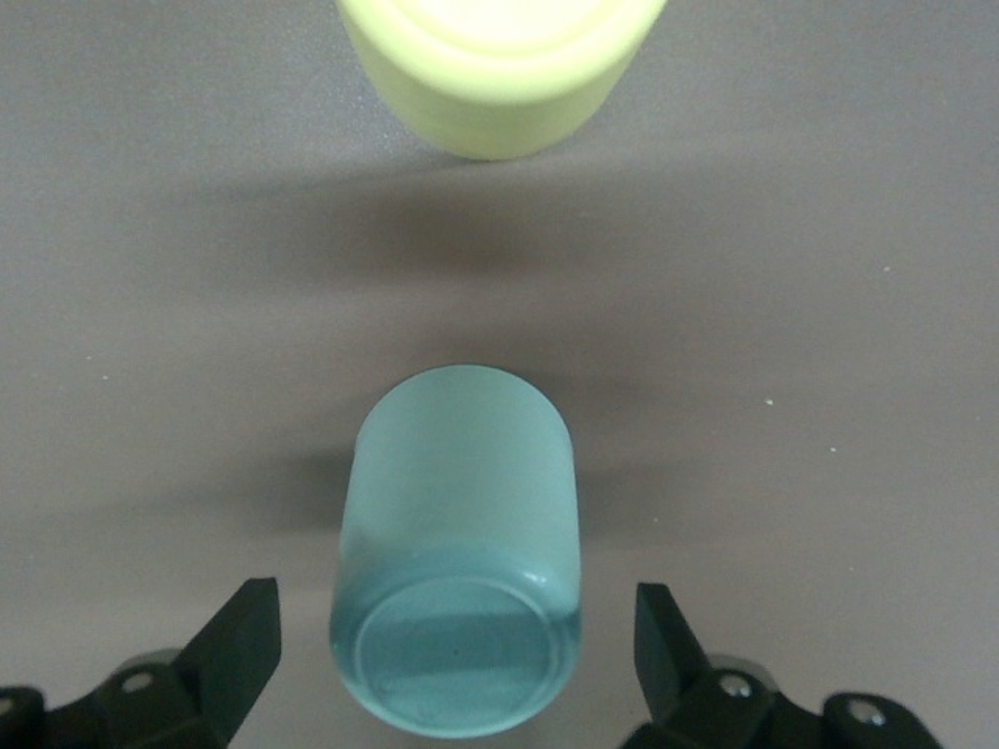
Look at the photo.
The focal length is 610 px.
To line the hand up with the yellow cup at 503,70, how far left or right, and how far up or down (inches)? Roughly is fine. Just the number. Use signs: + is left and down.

(0, -5)

